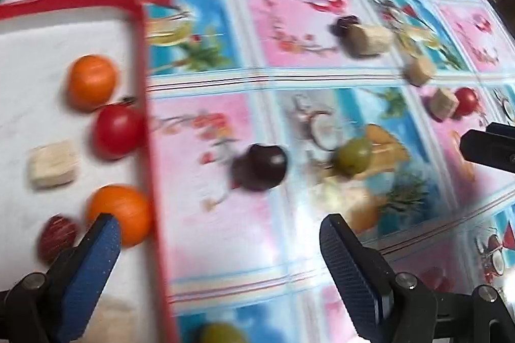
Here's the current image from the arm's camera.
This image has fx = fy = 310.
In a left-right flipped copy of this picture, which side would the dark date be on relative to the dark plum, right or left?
Right.
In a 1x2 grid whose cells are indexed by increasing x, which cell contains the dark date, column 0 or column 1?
Column 0.
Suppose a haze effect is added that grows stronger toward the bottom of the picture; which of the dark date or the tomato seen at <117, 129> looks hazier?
The dark date.
